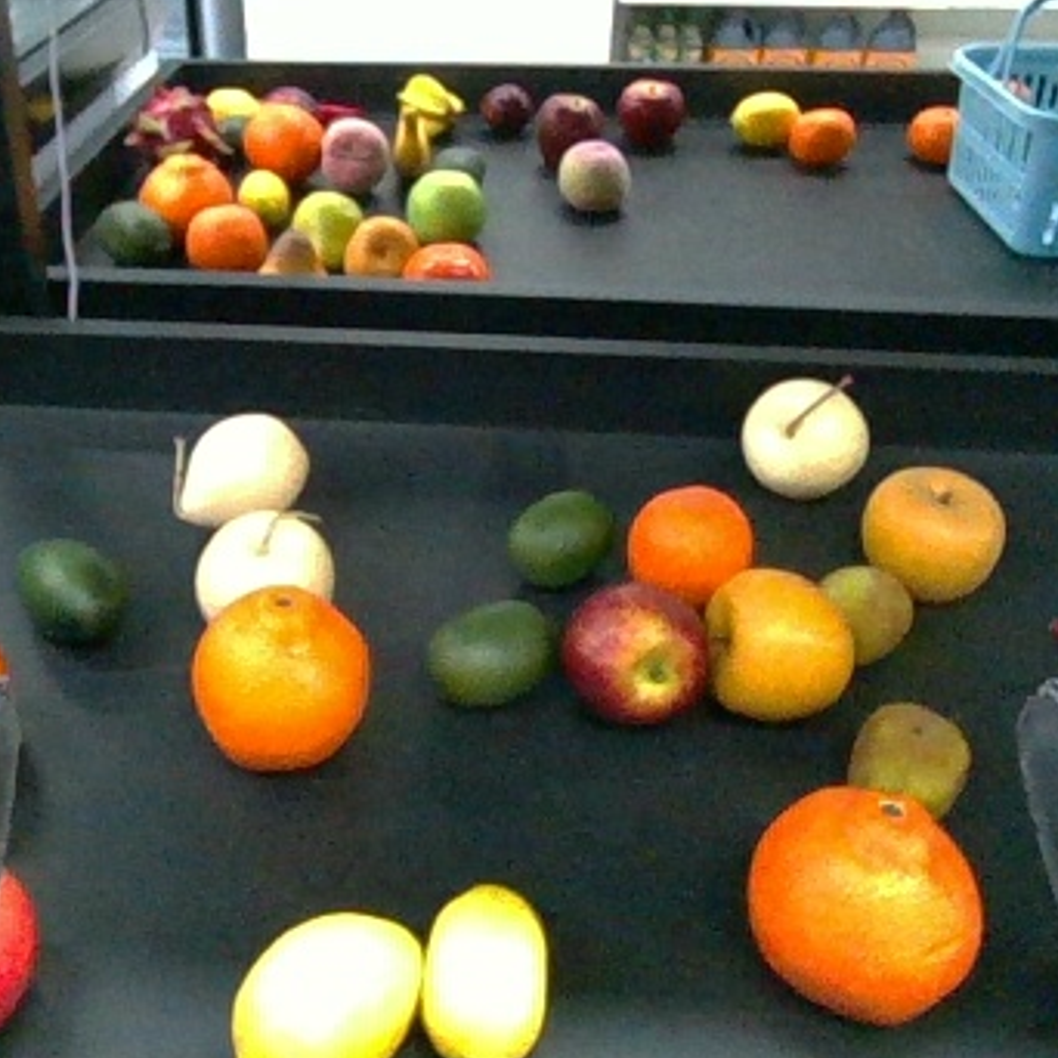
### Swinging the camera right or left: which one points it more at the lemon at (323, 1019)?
Left.

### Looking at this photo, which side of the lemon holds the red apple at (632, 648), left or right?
Right.

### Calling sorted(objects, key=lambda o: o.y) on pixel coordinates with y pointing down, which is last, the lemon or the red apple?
The lemon.

